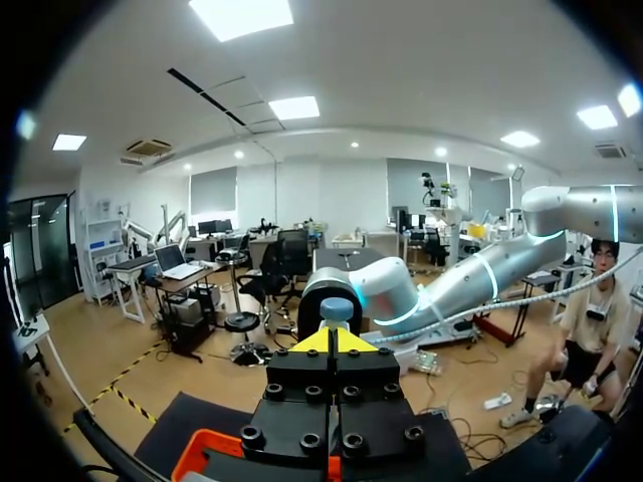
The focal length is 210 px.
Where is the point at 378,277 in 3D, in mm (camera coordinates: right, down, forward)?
(76, 44, 342)

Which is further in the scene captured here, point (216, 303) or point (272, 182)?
point (272, 182)

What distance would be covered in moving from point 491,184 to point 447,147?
2.552 m

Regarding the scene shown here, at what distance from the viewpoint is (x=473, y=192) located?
15.320 feet

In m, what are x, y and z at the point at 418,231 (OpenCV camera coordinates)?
(1.843, -0.417, 4.283)

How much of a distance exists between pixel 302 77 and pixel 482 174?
5.350 meters

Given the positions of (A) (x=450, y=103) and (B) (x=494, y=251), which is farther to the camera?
(A) (x=450, y=103)

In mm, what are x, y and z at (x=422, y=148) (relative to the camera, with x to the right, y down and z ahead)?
(1799, -2050, 3618)

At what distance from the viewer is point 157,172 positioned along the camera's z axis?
11.759 ft

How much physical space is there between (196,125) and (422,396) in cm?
398.0

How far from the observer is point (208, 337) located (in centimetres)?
182.4

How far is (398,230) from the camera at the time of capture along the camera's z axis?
4605mm

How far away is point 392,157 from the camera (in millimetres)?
4541

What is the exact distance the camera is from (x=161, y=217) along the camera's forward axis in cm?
405.5

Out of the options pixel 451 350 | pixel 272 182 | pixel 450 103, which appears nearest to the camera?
pixel 451 350

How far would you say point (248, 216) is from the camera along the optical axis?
4.992m

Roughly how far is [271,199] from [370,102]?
335.7 centimetres

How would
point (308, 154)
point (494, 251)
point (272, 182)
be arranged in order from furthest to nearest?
1. point (272, 182)
2. point (308, 154)
3. point (494, 251)

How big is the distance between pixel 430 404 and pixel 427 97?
3017 mm

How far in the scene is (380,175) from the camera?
185.52 inches

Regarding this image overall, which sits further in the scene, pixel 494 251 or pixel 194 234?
pixel 194 234

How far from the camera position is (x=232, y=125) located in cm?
254.1

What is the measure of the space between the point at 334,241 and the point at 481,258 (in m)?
3.017
